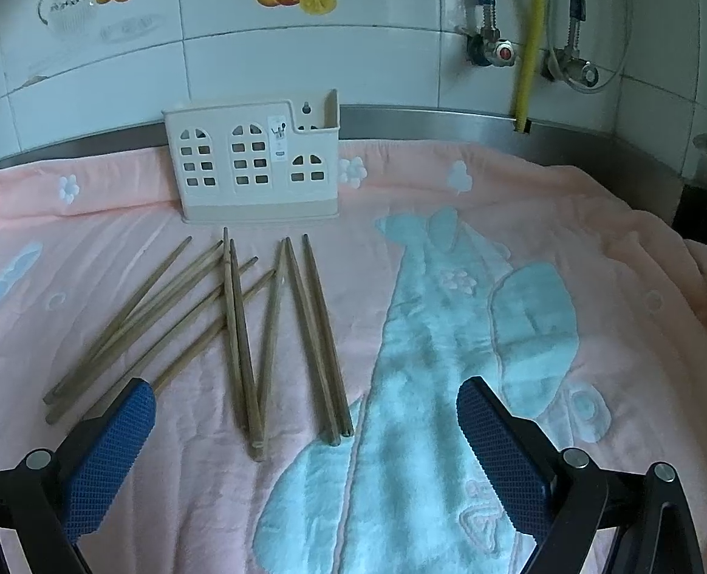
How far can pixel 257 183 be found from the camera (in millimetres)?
397

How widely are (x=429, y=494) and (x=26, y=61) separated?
711mm

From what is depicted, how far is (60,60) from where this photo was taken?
0.337m

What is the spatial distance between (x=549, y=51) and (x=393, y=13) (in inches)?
8.83

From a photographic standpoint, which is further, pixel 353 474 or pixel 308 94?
pixel 308 94

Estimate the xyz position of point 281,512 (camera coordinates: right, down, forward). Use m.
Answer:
(-0.035, 0.122, 0.173)

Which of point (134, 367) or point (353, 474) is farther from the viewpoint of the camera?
point (134, 367)

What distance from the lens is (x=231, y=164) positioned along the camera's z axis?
37.9 cm

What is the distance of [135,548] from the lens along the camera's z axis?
0.457 ft

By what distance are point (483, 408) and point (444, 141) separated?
1.427 ft

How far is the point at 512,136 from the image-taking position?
460 mm

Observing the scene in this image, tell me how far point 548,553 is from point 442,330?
24.7cm

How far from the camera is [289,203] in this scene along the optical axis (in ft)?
1.364

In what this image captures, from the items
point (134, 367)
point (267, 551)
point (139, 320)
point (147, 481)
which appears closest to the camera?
point (267, 551)

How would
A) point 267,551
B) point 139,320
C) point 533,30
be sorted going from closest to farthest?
point 267,551
point 139,320
point 533,30

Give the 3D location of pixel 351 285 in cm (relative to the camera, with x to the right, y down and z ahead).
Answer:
(-0.2, -0.2, 33.5)

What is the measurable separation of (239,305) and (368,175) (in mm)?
260

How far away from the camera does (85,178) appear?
42.2cm

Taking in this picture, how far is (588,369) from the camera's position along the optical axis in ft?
0.831

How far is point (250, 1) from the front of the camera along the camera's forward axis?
13.75 inches

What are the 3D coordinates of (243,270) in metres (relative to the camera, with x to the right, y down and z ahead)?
(-0.104, -0.015, 0.345)

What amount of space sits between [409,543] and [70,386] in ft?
0.847

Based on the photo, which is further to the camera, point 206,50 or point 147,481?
point 206,50
